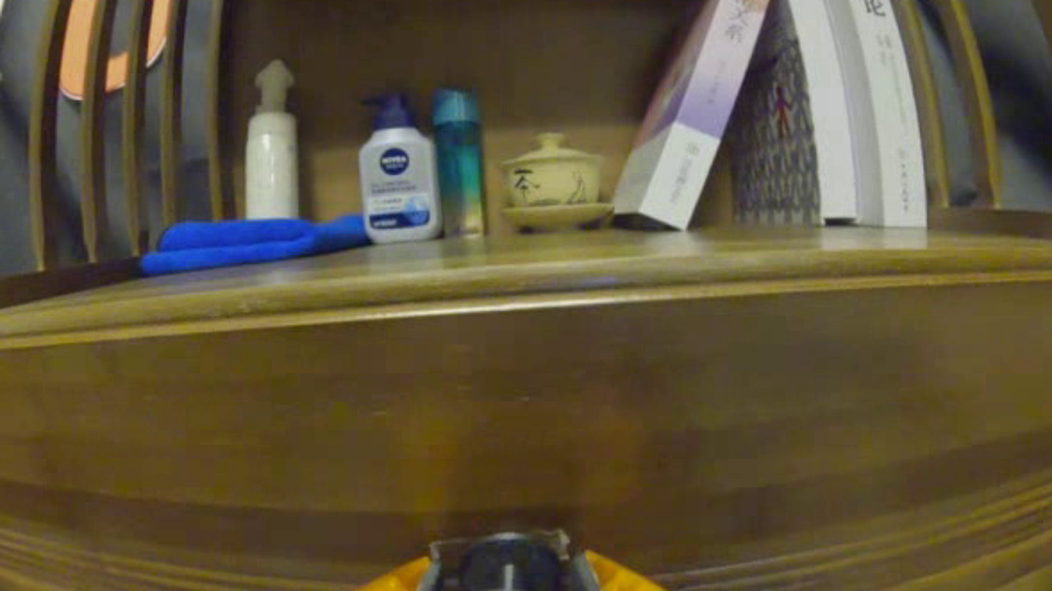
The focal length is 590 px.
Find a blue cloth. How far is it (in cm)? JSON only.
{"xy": [225, 243], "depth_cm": 35.5}
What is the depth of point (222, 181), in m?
0.463
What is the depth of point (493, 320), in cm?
12.4
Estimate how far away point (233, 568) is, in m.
0.147
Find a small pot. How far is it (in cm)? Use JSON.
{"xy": [551, 175], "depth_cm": 40.1}
